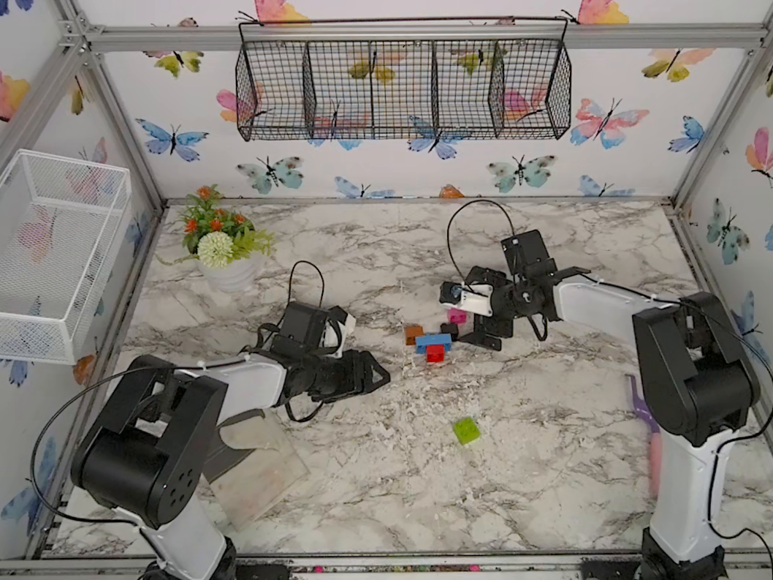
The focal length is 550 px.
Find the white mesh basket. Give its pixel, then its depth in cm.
(37, 249), 88.8 cm
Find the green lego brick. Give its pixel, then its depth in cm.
(467, 431), 89.2 cm
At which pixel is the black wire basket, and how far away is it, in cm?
(325, 77), 99.9 cm
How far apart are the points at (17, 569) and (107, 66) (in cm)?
82.4
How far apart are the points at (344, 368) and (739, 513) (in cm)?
63.2
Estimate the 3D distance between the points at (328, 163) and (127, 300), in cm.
50.3
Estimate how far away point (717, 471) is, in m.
0.59
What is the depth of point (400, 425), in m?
0.91
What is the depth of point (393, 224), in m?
1.20
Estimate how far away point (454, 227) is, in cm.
119.4
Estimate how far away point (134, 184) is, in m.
1.18
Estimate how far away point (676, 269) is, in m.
1.13
